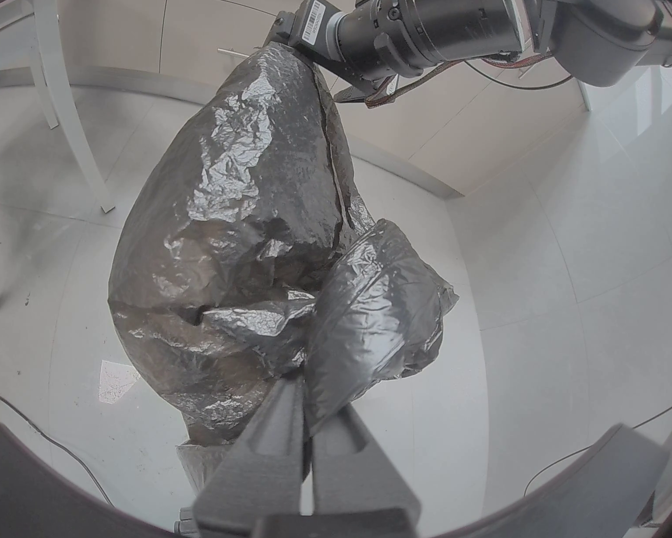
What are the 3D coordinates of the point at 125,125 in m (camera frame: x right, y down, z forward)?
(-0.543, -0.375, 0.366)

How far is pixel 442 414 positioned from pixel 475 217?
0.794 metres

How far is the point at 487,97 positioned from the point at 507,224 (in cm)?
49.2

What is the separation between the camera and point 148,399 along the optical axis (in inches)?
10.68

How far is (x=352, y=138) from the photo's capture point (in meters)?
0.688

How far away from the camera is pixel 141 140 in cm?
38.5

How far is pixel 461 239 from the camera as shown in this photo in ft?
3.231

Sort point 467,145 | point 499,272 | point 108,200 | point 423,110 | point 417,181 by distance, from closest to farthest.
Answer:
point 108,200, point 423,110, point 467,145, point 499,272, point 417,181

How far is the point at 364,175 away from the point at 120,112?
2.696ft

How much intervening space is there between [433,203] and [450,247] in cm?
22.4

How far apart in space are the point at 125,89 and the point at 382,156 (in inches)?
36.34

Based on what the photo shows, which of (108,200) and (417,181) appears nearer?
(108,200)

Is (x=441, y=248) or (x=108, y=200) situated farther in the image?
(x=441, y=248)

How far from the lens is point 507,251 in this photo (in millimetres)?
799

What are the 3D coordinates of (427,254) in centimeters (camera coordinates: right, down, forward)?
(34.6, -4.9, 83.5)

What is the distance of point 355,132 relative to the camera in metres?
0.638

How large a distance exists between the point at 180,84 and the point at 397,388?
103.9cm

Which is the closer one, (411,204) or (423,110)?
(423,110)

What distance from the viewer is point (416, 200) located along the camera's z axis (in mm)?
929

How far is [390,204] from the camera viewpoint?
80.6cm

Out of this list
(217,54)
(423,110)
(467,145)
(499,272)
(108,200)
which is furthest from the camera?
(499,272)

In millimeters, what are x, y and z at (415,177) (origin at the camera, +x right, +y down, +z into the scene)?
(354, -389, 924)

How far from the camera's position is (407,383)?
0.585 meters
